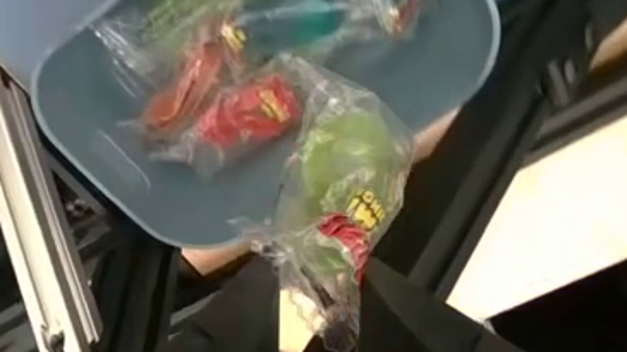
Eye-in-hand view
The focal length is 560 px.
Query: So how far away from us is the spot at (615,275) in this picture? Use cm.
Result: 34.9 cm.
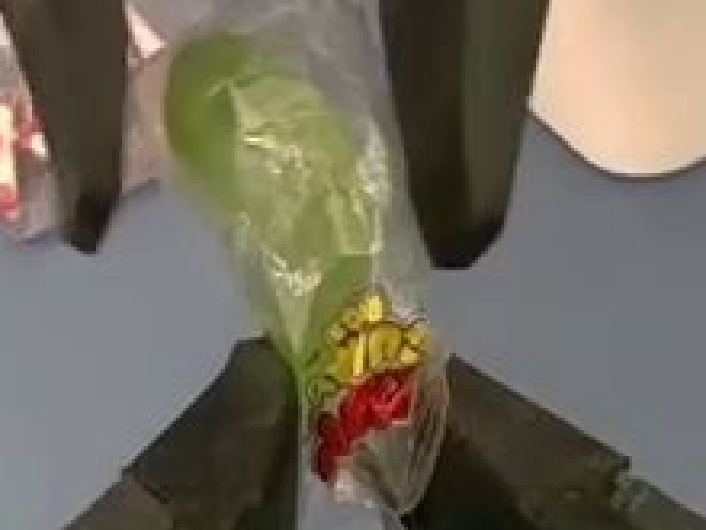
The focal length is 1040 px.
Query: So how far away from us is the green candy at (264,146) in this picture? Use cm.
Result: 12.2 cm.
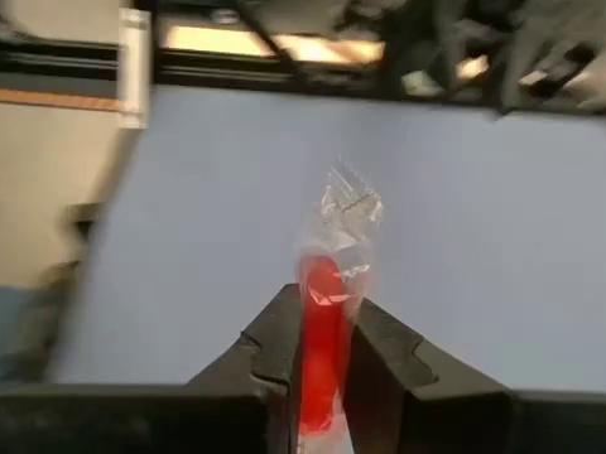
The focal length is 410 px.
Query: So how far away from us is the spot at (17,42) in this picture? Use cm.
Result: 58.4 cm.
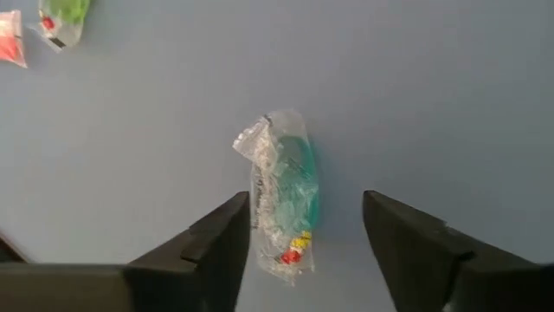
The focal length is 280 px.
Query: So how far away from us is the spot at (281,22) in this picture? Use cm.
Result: 13.6 cm.
